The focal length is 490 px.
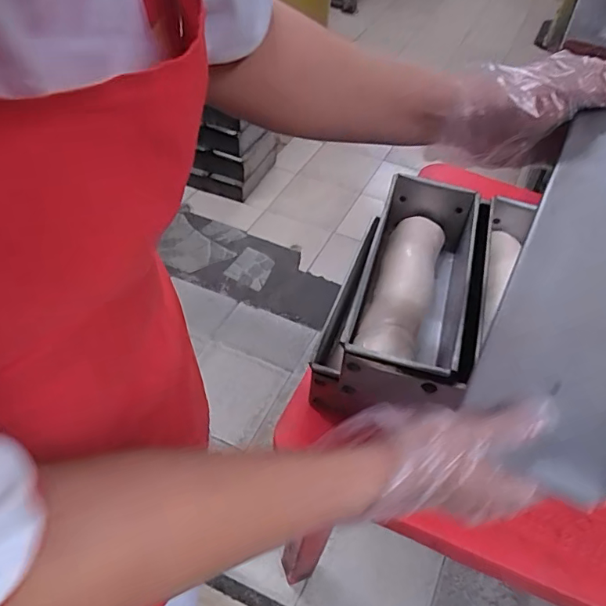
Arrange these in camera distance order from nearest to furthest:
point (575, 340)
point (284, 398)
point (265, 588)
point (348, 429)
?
point (348, 429), point (575, 340), point (265, 588), point (284, 398)

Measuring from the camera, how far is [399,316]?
0.581m

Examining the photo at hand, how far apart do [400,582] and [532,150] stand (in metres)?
1.066

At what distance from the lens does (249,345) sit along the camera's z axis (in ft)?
5.306

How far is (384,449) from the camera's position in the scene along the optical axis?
1.061 ft

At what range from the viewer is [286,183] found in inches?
86.39

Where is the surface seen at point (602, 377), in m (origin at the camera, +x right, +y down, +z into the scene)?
(0.248, 0.062, 0.386)

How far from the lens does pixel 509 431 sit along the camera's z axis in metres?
0.345

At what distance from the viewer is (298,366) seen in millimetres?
1539

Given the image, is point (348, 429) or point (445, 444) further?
point (348, 429)

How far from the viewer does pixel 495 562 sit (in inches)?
20.87

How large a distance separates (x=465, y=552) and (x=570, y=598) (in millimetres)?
121

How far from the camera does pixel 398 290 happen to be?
2.046 feet

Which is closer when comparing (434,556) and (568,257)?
(568,257)

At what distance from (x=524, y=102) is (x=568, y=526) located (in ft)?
1.587

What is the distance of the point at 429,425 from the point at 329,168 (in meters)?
2.049

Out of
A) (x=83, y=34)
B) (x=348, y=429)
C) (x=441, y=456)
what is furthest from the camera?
(x=348, y=429)

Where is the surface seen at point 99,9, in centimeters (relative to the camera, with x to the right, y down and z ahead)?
(-8.8, -12.7, 23.2)

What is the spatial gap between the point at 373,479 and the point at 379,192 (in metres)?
1.927

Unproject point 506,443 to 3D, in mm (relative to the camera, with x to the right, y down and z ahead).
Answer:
(145, 100, 330)

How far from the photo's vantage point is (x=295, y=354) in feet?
5.164

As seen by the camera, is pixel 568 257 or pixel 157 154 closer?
pixel 157 154

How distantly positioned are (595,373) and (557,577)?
0.282 metres
